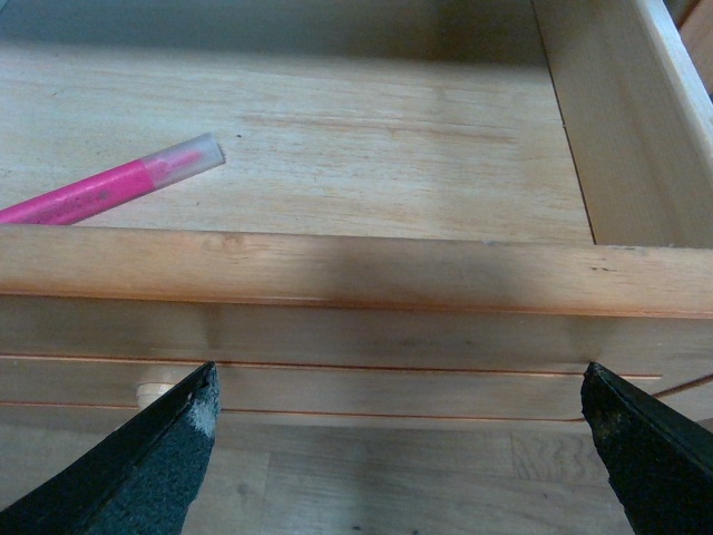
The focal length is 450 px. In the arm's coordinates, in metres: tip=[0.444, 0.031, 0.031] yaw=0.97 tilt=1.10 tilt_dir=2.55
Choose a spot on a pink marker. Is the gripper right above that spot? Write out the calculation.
Pink marker: at (106, 193)
Going straight down, the gripper lands at: (392, 372)
Gap right in the picture: about -0.124 m
Gap up in the picture: about 0.104 m
Picture right, in the arm's axes = (cos(yaw), sin(yaw)) = (cos(0.97), sin(0.97)) = (0.565, 0.825)
Picture up, in the arm's axes = (-sin(yaw), cos(yaw)) = (-0.825, 0.565)
Move = gap right * picture right + gap up * picture up = -0.124 * (0.565, 0.825) + 0.104 * (-0.825, 0.565) = (-0.156, -0.044) m
Target = tip + move = (0.444, 0.031) + (-0.156, -0.044) = (0.288, -0.013) m
Length of the move = sqrt((-0.156)^2 + (-0.044)^2) = 0.162 m
Lined up (within 0.02 m)? 0.162 >= 0.02, so no
